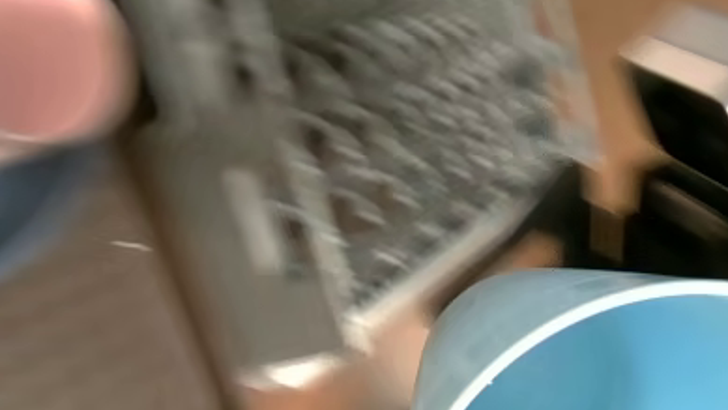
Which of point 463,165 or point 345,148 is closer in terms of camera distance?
point 345,148

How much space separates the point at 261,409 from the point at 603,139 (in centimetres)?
63.2

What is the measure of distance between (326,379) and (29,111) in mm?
282

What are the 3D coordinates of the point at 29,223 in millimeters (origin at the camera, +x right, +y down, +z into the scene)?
(-136, 8, 254)

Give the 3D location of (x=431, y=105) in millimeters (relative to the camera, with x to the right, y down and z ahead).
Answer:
(65, -93, 581)

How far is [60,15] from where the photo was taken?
0.790ft

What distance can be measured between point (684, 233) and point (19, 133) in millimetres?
233

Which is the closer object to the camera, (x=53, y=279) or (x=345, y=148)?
(x=53, y=279)

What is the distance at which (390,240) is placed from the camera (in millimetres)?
497

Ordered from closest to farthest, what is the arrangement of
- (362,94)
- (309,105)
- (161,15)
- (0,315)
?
(0,315)
(161,15)
(309,105)
(362,94)

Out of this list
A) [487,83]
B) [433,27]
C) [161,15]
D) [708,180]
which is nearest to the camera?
[708,180]

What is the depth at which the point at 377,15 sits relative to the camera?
531 mm

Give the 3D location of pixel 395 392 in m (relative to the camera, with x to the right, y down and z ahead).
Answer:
(0.027, 0.158, 0.500)

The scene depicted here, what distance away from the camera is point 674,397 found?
0.410ft

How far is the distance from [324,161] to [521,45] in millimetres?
351

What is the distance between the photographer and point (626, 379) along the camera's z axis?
5.39 inches

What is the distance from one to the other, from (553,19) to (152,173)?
0.509m

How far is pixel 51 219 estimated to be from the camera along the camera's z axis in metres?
0.258

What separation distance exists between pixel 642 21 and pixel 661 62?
68.3cm

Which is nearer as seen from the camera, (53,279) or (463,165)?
(53,279)

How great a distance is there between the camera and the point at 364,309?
438 mm

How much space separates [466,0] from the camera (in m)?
0.642

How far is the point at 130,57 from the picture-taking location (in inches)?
13.32
